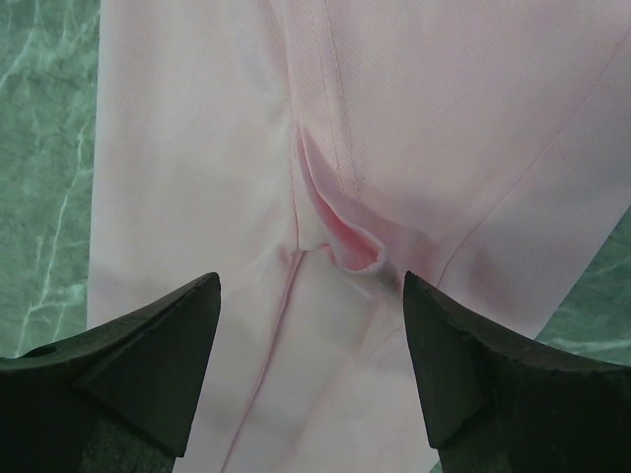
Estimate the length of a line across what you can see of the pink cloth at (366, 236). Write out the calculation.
Actual size ~ 28.1 cm
Edge pixels: (92, 236), (606, 236)
Size in pixels = 606 - 92 = 514 px
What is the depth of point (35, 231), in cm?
27.2
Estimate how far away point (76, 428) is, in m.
0.065
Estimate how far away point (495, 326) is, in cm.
9.2
